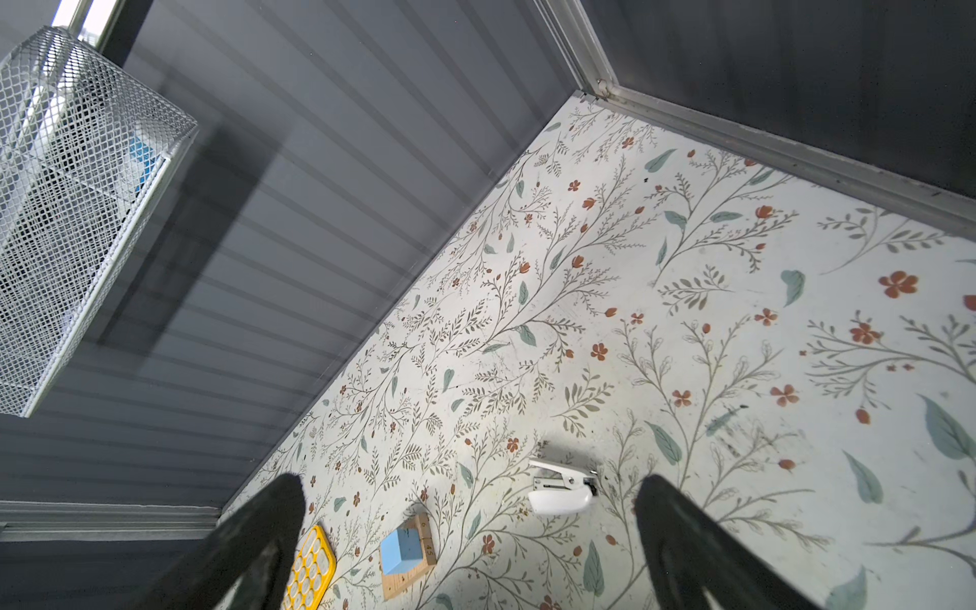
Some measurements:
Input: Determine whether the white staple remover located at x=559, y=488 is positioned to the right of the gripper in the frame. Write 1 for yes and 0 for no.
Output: 1
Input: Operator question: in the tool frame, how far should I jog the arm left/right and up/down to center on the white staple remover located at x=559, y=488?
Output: right: 7.9 centimeters, down: 18.1 centimeters
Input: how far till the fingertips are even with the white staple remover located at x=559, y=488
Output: ~13.0 centimeters
